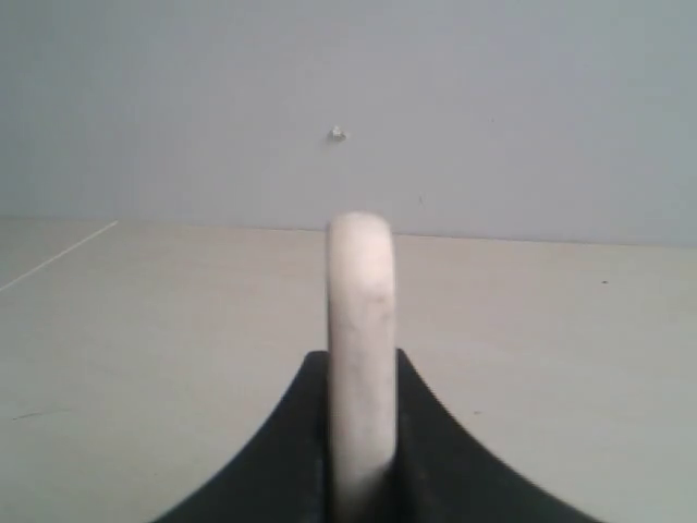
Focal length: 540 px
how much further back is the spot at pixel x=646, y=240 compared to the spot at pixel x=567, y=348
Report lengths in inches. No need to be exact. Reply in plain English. My estimate is 3 inches.
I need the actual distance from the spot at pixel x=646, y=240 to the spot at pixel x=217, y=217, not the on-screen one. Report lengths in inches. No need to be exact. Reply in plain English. That's roughly 22 inches.
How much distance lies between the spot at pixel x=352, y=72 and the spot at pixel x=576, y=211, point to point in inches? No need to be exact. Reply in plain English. Just about 10 inches.
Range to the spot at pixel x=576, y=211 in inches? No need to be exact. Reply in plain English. Roughly 20 inches from the viewpoint.
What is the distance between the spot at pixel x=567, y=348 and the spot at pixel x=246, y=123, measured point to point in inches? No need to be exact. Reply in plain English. roughly 18 inches
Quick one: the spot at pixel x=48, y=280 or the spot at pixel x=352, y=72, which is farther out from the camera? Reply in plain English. The spot at pixel x=48, y=280, by depth.
